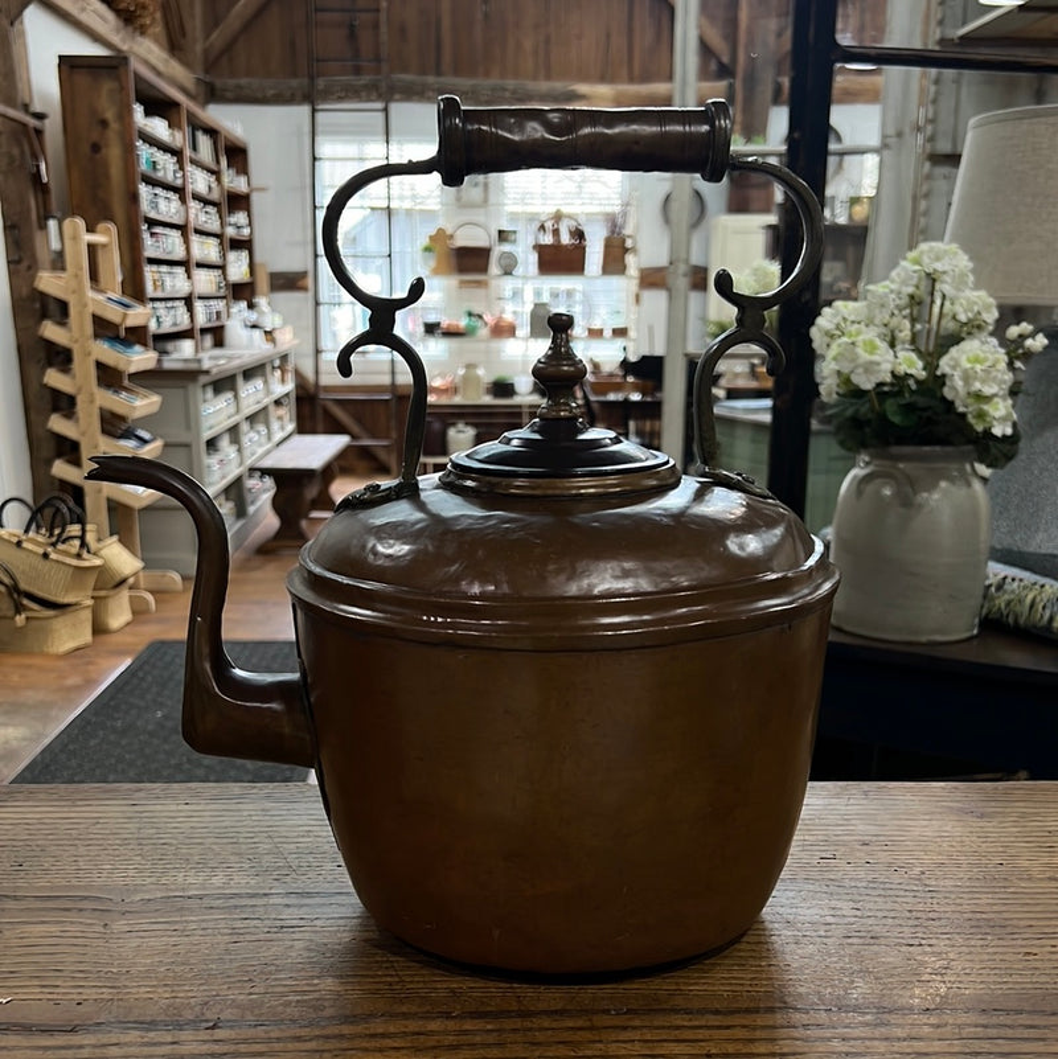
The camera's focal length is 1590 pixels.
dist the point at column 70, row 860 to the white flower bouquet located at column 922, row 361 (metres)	1.28
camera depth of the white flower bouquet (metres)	2.18
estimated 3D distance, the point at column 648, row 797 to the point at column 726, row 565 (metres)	0.23
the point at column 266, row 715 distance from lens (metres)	1.55
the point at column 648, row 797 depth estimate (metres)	1.47
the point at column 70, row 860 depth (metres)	1.62
